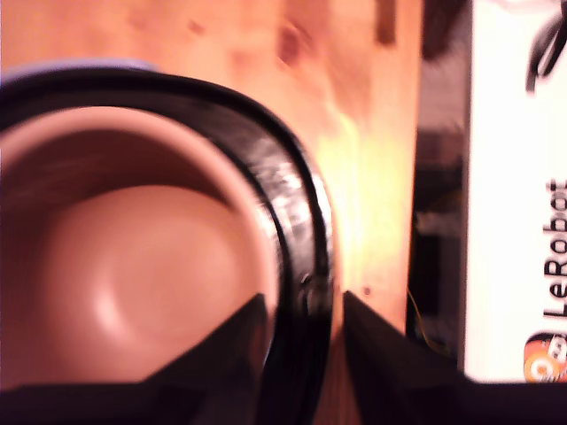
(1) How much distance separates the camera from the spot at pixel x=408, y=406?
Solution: Roughly 7.3 centimetres from the viewpoint.
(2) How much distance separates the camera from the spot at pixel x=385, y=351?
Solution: Roughly 9.0 centimetres from the viewpoint.
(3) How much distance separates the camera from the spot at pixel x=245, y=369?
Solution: Roughly 10.1 centimetres from the viewpoint.
